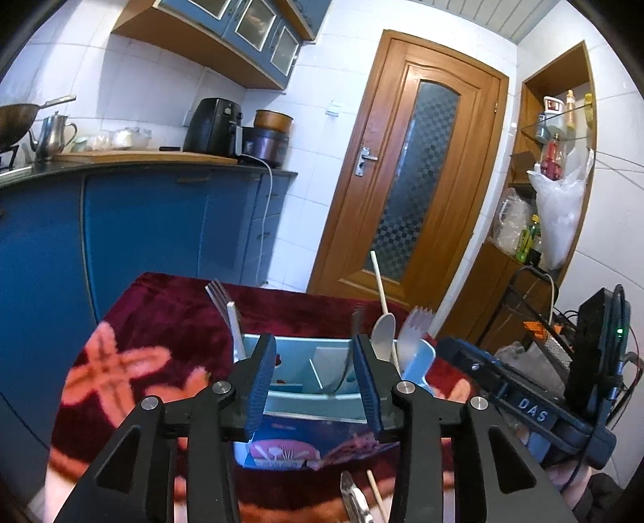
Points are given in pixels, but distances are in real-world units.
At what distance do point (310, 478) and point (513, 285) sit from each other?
640 mm

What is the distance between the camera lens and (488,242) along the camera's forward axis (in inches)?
43.57

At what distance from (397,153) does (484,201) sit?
60.1 cm

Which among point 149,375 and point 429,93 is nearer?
point 149,375

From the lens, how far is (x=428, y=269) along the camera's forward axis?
1.421 meters

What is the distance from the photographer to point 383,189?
1.345 m

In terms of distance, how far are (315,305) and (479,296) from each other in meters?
1.029

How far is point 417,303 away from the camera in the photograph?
1506 millimetres

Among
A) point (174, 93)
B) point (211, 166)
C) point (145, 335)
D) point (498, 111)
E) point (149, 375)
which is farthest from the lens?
point (498, 111)

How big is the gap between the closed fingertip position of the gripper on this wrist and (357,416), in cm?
6.5

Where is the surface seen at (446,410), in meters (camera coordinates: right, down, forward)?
(0.045, 0.047, 0.068)

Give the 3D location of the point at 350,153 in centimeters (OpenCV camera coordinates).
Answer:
(19.7, -71.1, 131.6)

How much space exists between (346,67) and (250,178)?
0.979m

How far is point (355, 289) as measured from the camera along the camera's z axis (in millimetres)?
1580

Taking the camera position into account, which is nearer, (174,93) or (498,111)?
(174,93)

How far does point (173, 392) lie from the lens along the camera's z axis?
213 millimetres

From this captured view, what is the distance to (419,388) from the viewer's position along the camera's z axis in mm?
74

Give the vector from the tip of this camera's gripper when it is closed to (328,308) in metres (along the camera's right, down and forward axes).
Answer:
(0.023, 0.029, 0.344)

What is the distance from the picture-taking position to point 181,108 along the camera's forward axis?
36.04 inches

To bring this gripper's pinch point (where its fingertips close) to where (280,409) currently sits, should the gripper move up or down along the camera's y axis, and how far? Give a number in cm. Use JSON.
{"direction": "down", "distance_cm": 4.8}

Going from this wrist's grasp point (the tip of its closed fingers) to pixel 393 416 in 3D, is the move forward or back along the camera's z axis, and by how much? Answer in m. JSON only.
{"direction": "back", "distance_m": 0.063}

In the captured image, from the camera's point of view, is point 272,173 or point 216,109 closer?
point 216,109

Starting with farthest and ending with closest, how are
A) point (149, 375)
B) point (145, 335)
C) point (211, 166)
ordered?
point (211, 166), point (145, 335), point (149, 375)

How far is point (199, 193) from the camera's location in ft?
2.378

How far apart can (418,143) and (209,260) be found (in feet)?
4.158

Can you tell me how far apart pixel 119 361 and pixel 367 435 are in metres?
0.274

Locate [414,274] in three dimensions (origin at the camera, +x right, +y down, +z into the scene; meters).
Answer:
(0.607, -0.004, 1.461)
